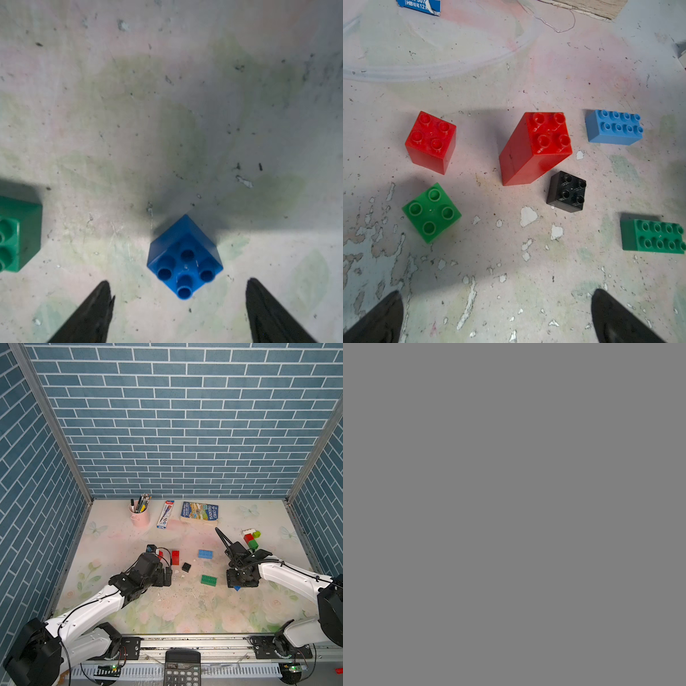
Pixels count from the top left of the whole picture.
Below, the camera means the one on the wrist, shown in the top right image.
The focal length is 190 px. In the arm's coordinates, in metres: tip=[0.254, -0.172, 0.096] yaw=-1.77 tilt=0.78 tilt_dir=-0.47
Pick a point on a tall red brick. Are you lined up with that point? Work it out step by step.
Tall red brick: pixel (534, 148)
Spot straight below the gripper: (472, 269)
Error right in the image: about 0.030 m
Error up in the image: about 0.080 m
Image right, in the arm's axes = (cos(yaw), sin(yaw)) = (cos(-1.77), sin(-1.77)) = (-0.198, -0.980)
Image up, in the arm's axes = (-sin(yaw), cos(yaw)) = (0.980, -0.198)
Move = error right * image right + error up * image up = 0.030 * (-0.198, -0.980) + 0.080 * (0.980, -0.198) = (0.072, -0.045) m
Goal = tip + move = (0.254, -0.172) + (0.072, -0.045) = (0.326, -0.217) m
Distance to move = sqrt(0.072^2 + (-0.045)^2) = 0.085 m
Lined up (within 0.02 m)? 0.085 >= 0.02, so no
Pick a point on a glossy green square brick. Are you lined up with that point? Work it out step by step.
Glossy green square brick: pixel (432, 212)
Spot straight below the gripper: (472, 269)
Error right in the image: about -0.036 m
Error up in the image: about 0.043 m
Image right, in the arm's axes = (cos(yaw), sin(yaw)) = (cos(-1.77), sin(-1.77)) = (-0.198, -0.980)
Image up, in the arm's axes = (-sin(yaw), cos(yaw)) = (0.980, -0.198)
Move = error right * image right + error up * image up = -0.036 * (-0.198, -0.980) + 0.043 * (0.980, -0.198) = (0.049, 0.027) m
Goal = tip + move = (0.254, -0.172) + (0.049, 0.027) = (0.303, -0.145) m
Distance to move = sqrt(0.049^2 + 0.027^2) = 0.056 m
Lined up (within 0.02 m)? 0.056 >= 0.02, so no
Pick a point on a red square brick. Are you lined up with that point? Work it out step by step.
Red square brick: pixel (431, 141)
Spot straight below the gripper: (472, 269)
Error right in the image: about -0.042 m
Error up in the image: about 0.096 m
Image right, in the arm's axes = (cos(yaw), sin(yaw)) = (cos(-1.77), sin(-1.77)) = (-0.198, -0.980)
Image up, in the arm's axes = (-sin(yaw), cos(yaw)) = (0.980, -0.198)
Move = error right * image right + error up * image up = -0.042 * (-0.198, -0.980) + 0.096 * (0.980, -0.198) = (0.102, 0.022) m
Goal = tip + move = (0.254, -0.172) + (0.102, 0.022) = (0.356, -0.150) m
Distance to move = sqrt(0.102^2 + 0.022^2) = 0.104 m
Lined up (within 0.02 m)? 0.104 >= 0.02, so no
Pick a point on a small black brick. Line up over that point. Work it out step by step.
Small black brick: pixel (566, 191)
Spot straight below the gripper: (472, 269)
Error right in the image: about 0.088 m
Error up in the image: about 0.068 m
Image right, in the arm's axes = (cos(yaw), sin(yaw)) = (cos(-1.77), sin(-1.77)) = (-0.198, -0.980)
Image up, in the arm's axes = (-sin(yaw), cos(yaw)) = (0.980, -0.198)
Move = error right * image right + error up * image up = 0.088 * (-0.198, -0.980) + 0.068 * (0.980, -0.198) = (0.049, -0.100) m
Goal = tip + move = (0.254, -0.172) + (0.049, -0.100) = (0.303, -0.272) m
Distance to move = sqrt(0.049^2 + (-0.100)^2) = 0.111 m
Already lined up (within 0.02 m)? 0.111 >= 0.02, so no
